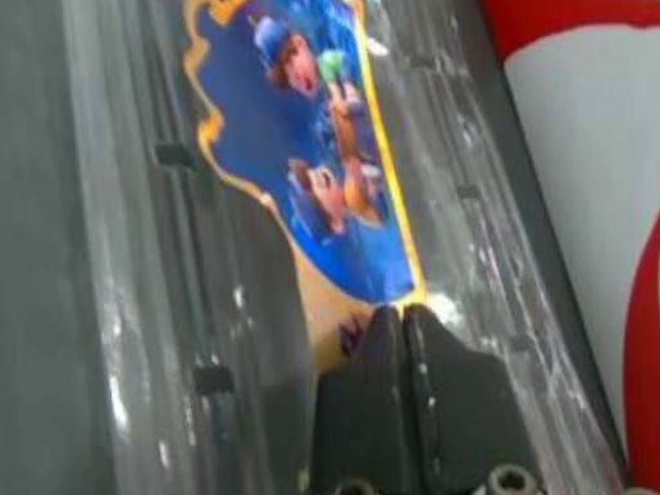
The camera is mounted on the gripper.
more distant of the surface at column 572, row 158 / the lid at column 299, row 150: surface at column 572, row 158
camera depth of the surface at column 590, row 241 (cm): 26
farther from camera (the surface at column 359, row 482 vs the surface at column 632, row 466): surface at column 632, row 466
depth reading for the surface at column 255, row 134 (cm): 15
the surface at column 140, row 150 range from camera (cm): 14
